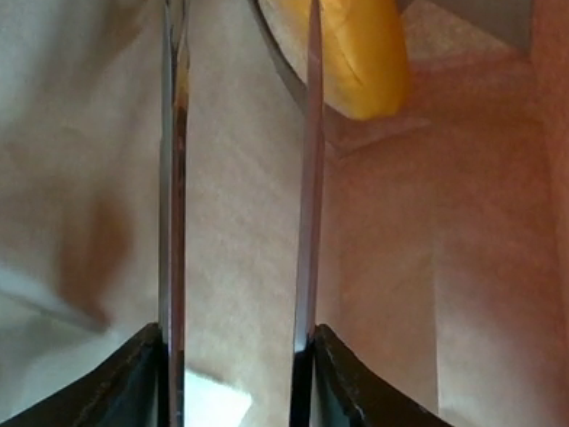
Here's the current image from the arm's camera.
> Checking: how far is the point at (450, 244) from my camera right now? Measure in m.
0.229 m.
> Q: distance between the point at (558, 127) and the point at (2, 204)? Measure in m.
0.191 m.
> hey which is further back, the point at (154, 34) or the brown bag seen at (456, 292)
The brown bag seen at (456, 292).
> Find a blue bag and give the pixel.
Not visible.
